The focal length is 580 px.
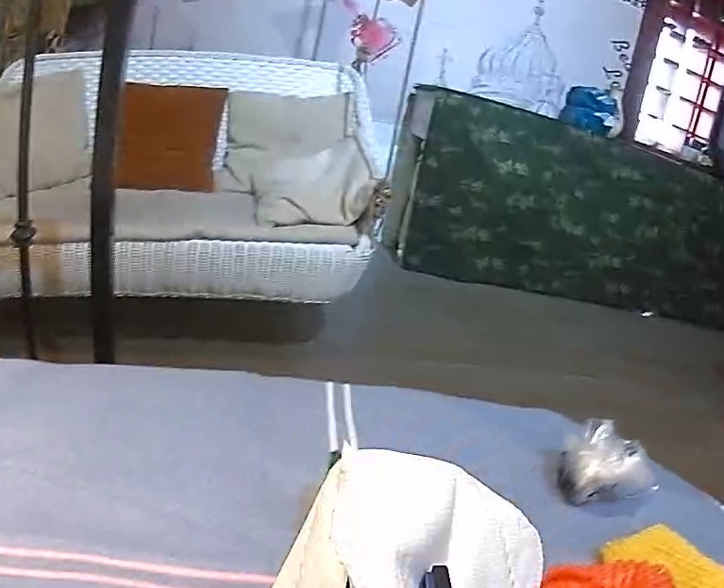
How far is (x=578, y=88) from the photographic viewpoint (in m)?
2.394

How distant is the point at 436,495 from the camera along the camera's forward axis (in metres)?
0.120

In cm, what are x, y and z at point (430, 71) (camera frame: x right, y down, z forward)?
(27.4, -97.4, 236.7)

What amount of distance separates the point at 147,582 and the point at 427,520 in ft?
0.686

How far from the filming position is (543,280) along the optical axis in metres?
2.285

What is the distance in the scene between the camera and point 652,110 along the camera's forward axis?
7.947ft

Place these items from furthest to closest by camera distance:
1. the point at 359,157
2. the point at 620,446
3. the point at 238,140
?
the point at 238,140
the point at 359,157
the point at 620,446

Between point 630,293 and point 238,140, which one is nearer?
point 238,140

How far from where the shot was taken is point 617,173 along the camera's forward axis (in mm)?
2168

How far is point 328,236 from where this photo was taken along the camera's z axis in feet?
4.319

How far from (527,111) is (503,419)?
6.184 feet

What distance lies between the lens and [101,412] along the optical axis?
1.230 feet

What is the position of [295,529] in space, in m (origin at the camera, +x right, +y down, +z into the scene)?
(-0.038, 0.130, 0.303)

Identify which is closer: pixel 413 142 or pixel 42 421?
pixel 42 421

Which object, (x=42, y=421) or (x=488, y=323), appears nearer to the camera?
(x=42, y=421)

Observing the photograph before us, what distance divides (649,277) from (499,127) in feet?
3.079

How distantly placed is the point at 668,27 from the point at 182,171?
2.217 m

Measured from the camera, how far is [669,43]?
2.297 m

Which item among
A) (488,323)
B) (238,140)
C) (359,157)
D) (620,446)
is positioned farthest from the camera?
(488,323)

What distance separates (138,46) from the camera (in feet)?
7.051

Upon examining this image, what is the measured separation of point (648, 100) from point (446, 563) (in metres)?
2.827

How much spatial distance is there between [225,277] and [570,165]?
1484 millimetres

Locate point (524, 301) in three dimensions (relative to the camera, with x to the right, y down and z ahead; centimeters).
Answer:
(62.1, 1.6, 218.8)
